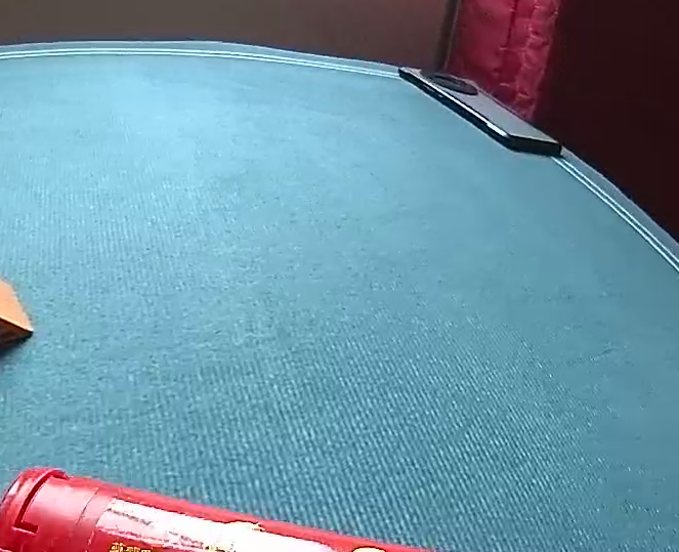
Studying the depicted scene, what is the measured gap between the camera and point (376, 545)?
99mm

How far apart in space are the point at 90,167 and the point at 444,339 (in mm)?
188

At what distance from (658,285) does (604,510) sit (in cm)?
21.7

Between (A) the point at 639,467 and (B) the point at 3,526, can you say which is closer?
(B) the point at 3,526

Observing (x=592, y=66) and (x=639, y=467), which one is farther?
(x=592, y=66)

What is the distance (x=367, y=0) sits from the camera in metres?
0.718

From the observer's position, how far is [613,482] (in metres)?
0.213

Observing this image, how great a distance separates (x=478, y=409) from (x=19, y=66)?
0.390 meters

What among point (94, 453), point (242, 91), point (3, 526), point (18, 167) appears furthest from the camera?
point (242, 91)

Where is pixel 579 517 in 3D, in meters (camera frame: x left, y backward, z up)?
(-0.085, -0.194, -0.078)

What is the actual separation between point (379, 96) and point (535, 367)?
0.309m

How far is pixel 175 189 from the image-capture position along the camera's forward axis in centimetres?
29.3

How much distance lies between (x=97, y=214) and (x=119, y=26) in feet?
1.500

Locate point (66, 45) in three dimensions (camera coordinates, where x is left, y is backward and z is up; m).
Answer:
(0.212, -0.457, 0.196)

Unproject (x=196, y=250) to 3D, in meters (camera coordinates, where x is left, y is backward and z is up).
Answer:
(0.059, -0.257, 0.011)

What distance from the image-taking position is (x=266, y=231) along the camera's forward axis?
0.922 ft

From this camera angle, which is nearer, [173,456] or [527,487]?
[173,456]

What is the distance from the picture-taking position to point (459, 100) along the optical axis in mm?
536

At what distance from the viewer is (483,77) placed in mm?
659

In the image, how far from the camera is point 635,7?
1.826 ft

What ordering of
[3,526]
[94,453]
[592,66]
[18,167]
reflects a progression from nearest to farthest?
[3,526], [94,453], [18,167], [592,66]

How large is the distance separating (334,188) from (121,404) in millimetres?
186

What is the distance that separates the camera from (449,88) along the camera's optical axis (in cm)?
56.3
